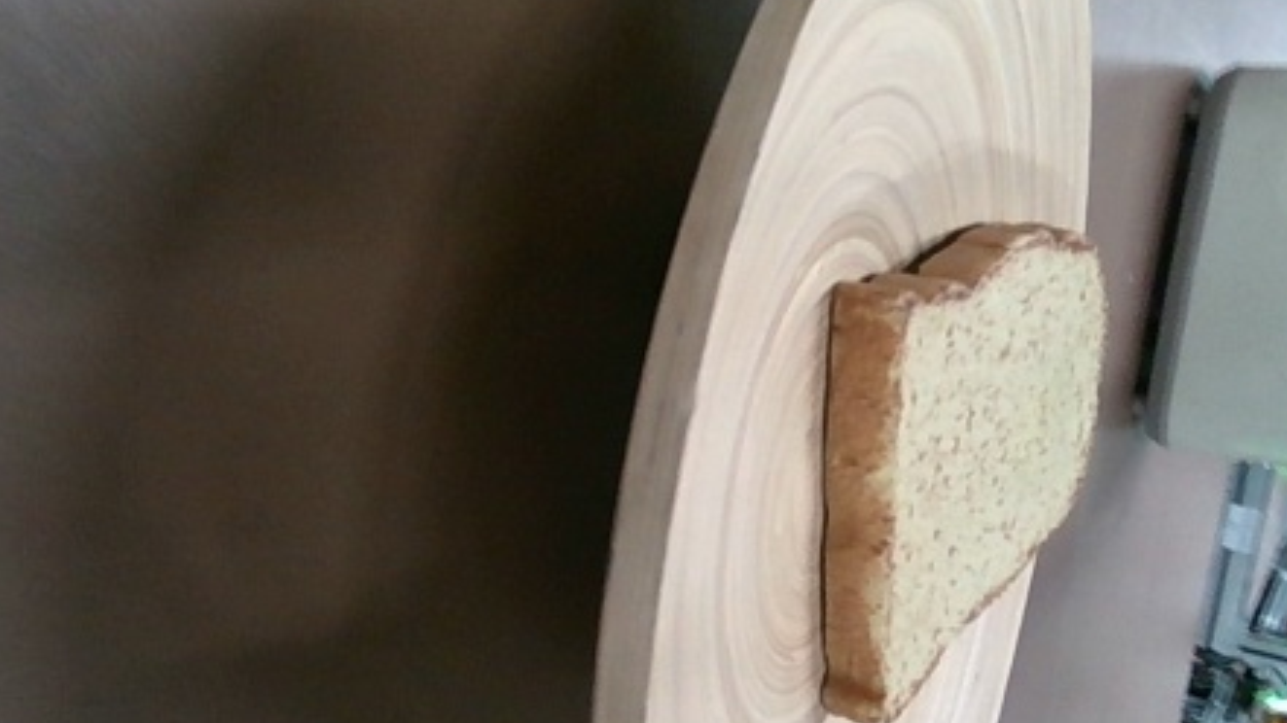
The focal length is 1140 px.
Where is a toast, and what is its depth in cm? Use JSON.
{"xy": [970, 462], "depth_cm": 29.5}
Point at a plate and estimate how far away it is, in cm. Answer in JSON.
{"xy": [868, 100], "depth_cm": 23.1}
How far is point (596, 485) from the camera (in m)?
0.248
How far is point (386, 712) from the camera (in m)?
0.207
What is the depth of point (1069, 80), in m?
0.311
